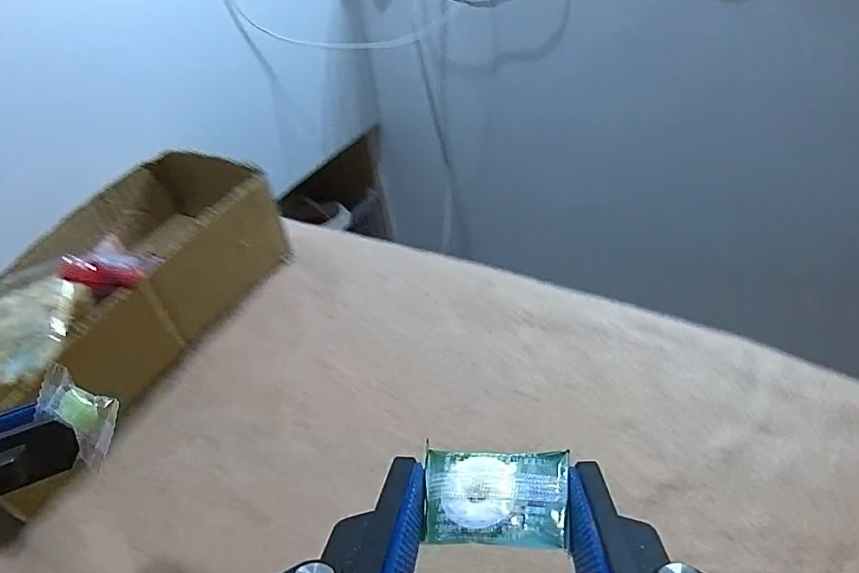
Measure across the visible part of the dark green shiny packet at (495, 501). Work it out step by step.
Real span ~ 2.2 cm
Endpoints: (494, 545), (497, 451)
Span in the image = sqrt((497 - 494)**2 + (545 - 451)**2) = 94 px
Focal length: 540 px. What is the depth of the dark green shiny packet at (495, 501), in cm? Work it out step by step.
Distance = focal length * real span / span in the image = 540 * 2.2 / 94 = 12.6 cm
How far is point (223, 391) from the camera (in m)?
0.262
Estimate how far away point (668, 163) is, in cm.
61.3
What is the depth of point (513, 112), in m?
0.672
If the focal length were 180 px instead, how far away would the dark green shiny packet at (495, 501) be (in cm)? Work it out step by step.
Distance = focal length * real span / span in the image = 180 * 2.2 / 94 = 4.2 cm
